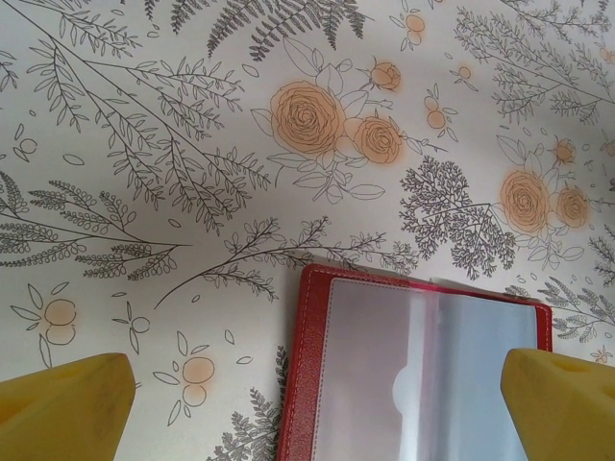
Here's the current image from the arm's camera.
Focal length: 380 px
Operator: Depth reading at the point at <286, 196>?
Robot: 181 millimetres
Operator: Depth reading at the point at <188, 117>?
Robot: 171 millimetres
Operator: Depth reading at the point at <470, 227>?
Robot: 215 millimetres
Operator: Depth reading at the point at <404, 92>?
Robot: 214 millimetres
Operator: Depth reading at the point at <144, 227>?
Robot: 158 millimetres
Operator: Depth reading at the point at <170, 187>?
Robot: 164 millimetres
